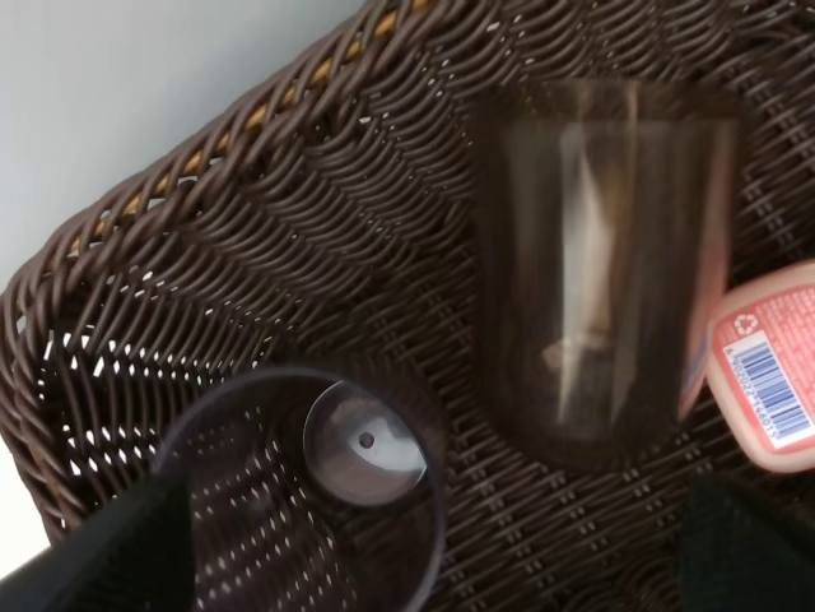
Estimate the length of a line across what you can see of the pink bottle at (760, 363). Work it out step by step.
Actual size ≈ 5.2 cm
Edges: (760, 278), (760, 466)
Apparent size = 466 − 278 = 188 px
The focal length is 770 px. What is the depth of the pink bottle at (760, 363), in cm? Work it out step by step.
Depth = focal length × actual size / apparent size = 770 × 5.2 / 188 = 21.3 cm
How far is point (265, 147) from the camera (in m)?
0.200
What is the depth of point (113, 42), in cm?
25.6
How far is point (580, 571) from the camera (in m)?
0.255
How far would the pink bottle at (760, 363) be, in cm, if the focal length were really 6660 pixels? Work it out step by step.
Depth = focal length × actual size / apparent size = 6660 × 5.2 / 188 = 184.2 cm
